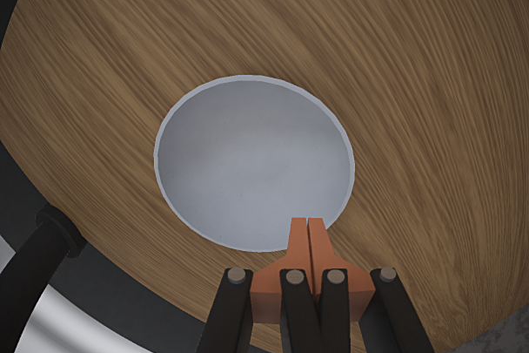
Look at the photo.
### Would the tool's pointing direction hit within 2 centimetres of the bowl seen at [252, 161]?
no

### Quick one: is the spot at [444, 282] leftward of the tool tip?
no

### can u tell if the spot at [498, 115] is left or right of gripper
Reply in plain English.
right

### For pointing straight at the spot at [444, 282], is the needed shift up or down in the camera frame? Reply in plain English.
Direction: down.

